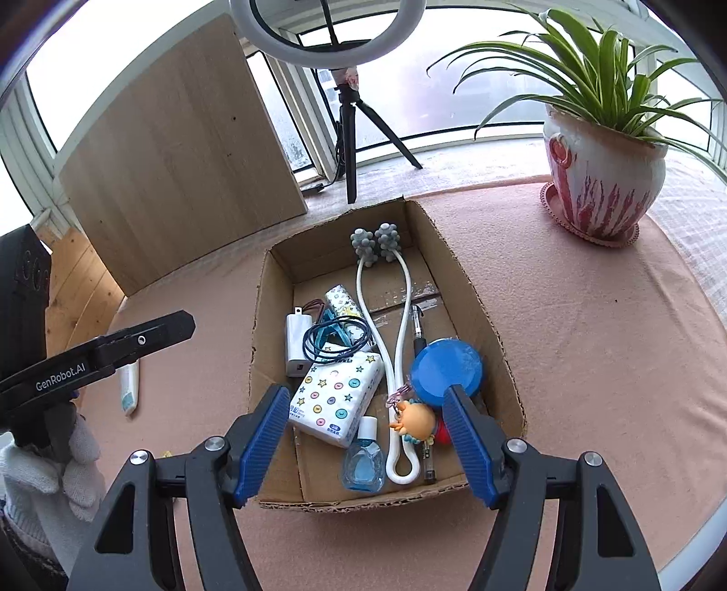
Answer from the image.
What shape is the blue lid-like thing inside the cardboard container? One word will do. Round
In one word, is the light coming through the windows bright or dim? Bright
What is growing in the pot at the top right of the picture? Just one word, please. Plant
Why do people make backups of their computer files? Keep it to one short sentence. Backups let them recover their files if the originals are lost or damaged.
Let me know how far beyond the cardboard box at [473, 291] the white charger at [298, 341] sits along the viewing direction. 51 mm
Range to the wooden panel at [182, 173]? 366 mm
